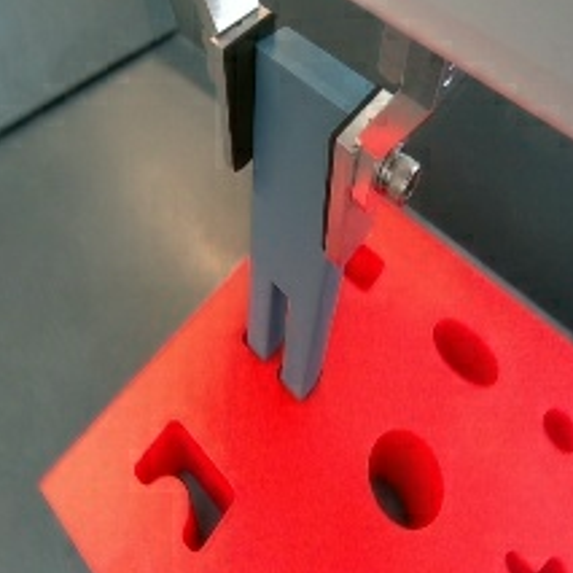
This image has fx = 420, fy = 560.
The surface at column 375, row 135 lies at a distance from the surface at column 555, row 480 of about 0.175 metres.
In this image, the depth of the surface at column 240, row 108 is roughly 0.139 metres.
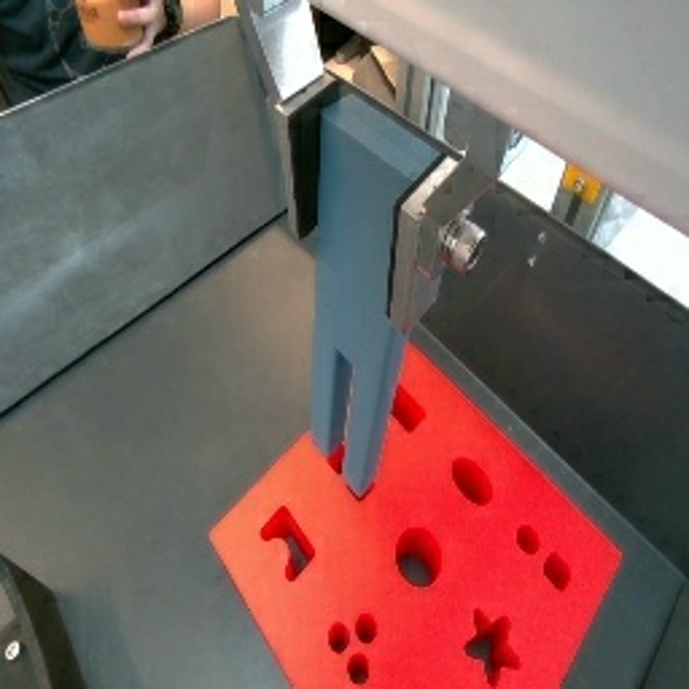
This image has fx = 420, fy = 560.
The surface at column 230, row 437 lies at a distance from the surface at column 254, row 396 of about 0.042 metres.
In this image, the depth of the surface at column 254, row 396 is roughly 0.451 metres.
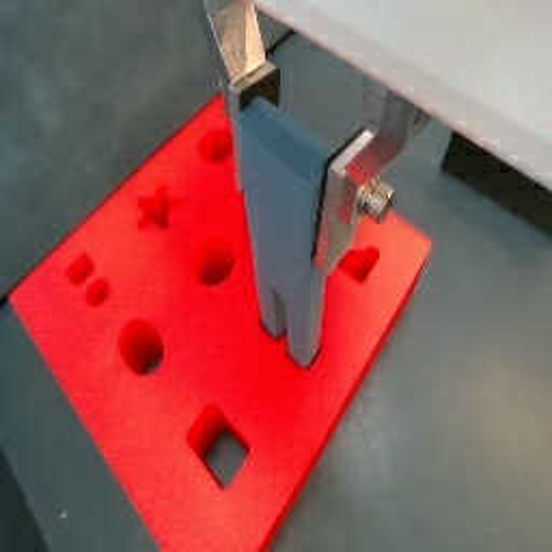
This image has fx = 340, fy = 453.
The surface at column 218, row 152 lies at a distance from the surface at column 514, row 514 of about 0.314 metres.
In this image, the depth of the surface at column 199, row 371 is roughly 0.221 metres.
